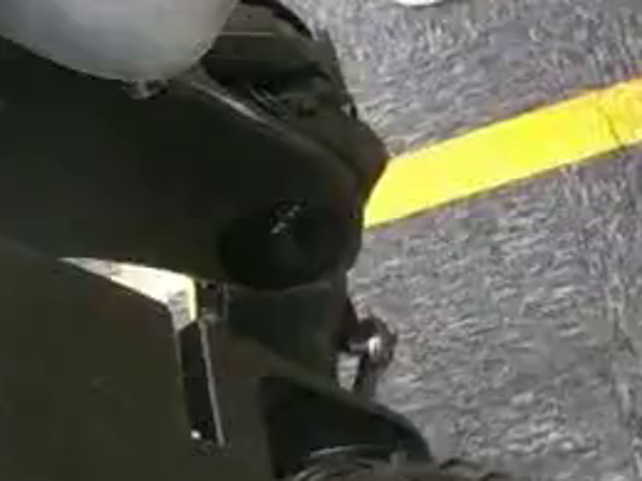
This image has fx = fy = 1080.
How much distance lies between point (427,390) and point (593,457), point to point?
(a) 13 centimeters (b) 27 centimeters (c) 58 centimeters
(a) 13 centimeters

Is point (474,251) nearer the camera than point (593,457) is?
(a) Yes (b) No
(b) No

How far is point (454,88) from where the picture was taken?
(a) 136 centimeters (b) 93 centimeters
(b) 93 centimeters

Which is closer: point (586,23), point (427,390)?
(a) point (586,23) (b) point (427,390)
(b) point (427,390)

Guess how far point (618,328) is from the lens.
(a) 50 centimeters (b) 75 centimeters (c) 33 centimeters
(b) 75 centimeters

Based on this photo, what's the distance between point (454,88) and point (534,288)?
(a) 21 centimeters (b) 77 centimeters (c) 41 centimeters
(a) 21 centimeters

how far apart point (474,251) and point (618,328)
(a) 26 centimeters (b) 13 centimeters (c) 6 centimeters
(b) 13 centimeters

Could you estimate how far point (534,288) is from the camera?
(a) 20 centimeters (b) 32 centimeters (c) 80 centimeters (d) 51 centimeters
(c) 80 centimeters

